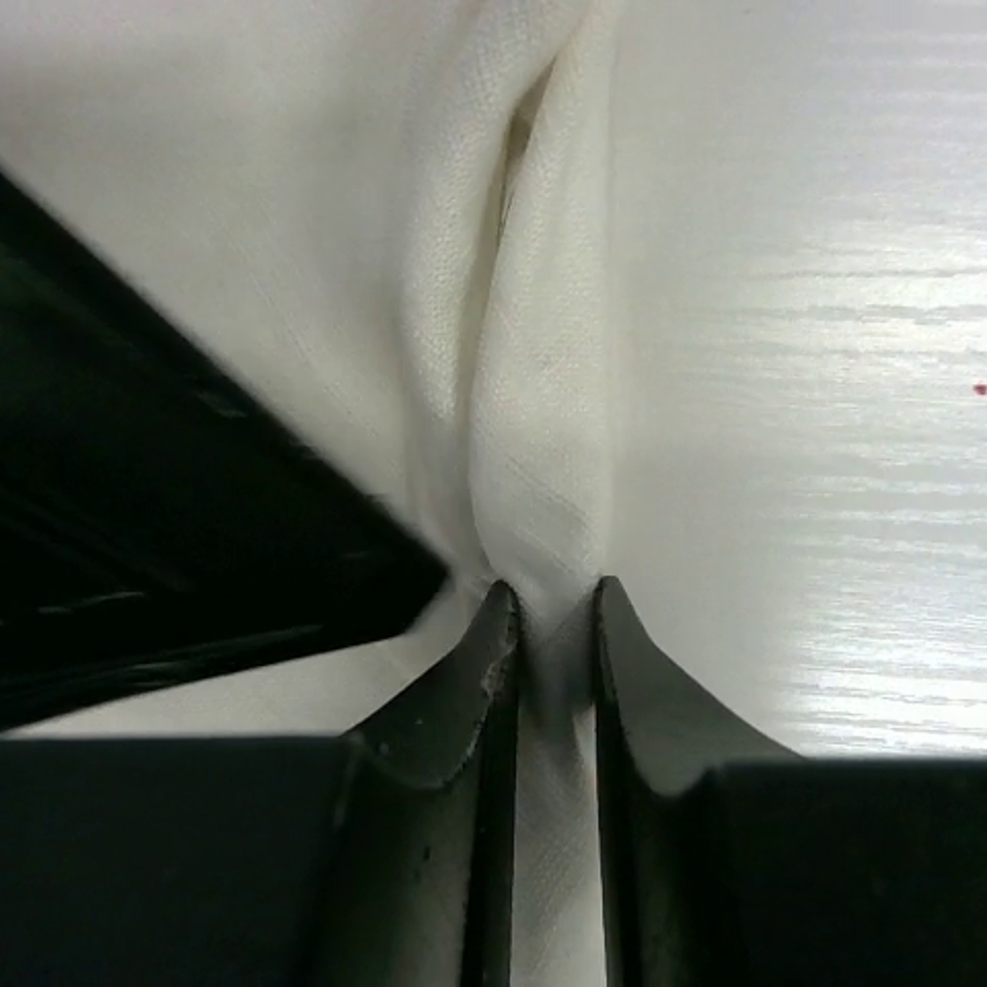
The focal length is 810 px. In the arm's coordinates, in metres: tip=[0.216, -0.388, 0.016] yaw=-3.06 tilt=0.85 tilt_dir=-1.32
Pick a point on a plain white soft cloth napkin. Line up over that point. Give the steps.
Plain white soft cloth napkin: at (537, 350)
Spot straight below the gripper: (557, 596)
Gap right in the image ≈ -0.003 m
Gap up in the image ≈ 0.045 m
Image right, in the arm's axes = (cos(yaw), sin(yaw)) = (cos(-3.06), sin(-3.06)) = (-0.997, -0.082)
Image up, in the arm's axes = (-sin(yaw), cos(yaw)) = (0.082, -0.997)
Move = gap right × image right + gap up × image up = -0.003 × (-0.997, -0.082) + 0.045 × (0.082, -0.997) = (0.007, -0.045) m
New position = tip + move = (0.216, -0.388) + (0.007, -0.045) = (0.223, -0.433) m
Distance to move = √(0.007² + (-0.045)²) = 0.046 m
Lined up already (within 0.02 m)? 0.046 ≥ 0.02, so no
